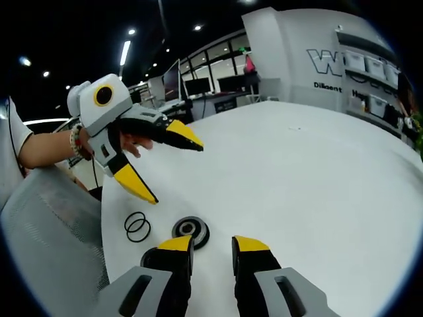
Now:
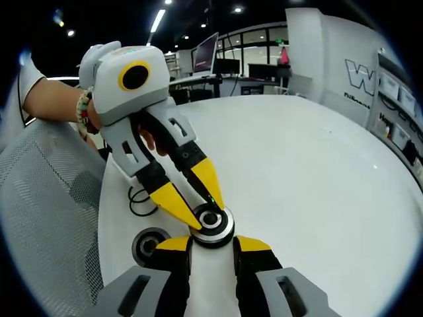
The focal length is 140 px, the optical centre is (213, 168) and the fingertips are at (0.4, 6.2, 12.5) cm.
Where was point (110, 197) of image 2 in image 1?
[109, 231]
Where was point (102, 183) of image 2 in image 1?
[101, 219]
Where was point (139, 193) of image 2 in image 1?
[134, 223]
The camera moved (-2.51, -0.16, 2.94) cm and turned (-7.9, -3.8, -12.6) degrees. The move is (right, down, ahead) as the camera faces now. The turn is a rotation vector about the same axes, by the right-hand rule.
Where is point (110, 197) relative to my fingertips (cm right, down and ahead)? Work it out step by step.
Match in image 1: (109, 231)
Lens distortion: too large to triangulate
Depth by eye ≈ 16.2 cm
Right of the camera ≈ -15.2 cm
Down from the camera ≈ 4.4 cm
From the fingertips = (right, down, depth) - fingertips = (-15.2, 4.4, 16.2) - (0.4, 6.2, 12.5) = (-15.6, -1.8, 3.7) cm
Between the fingers? no
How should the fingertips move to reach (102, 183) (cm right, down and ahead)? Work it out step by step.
Match in image 1: (101, 219)
Lens distortion: too large to triangulate
Depth by eye ≈ 18.5 cm
Right of the camera ≈ -19.0 cm
Down from the camera ≈ 2.7 cm
From the fingertips = (right, down, depth) - fingertips = (-19.0, 2.7, 18.5) - (0.4, 6.2, 12.5) = (-19.4, -3.5, 6.0) cm
Between the fingers? no
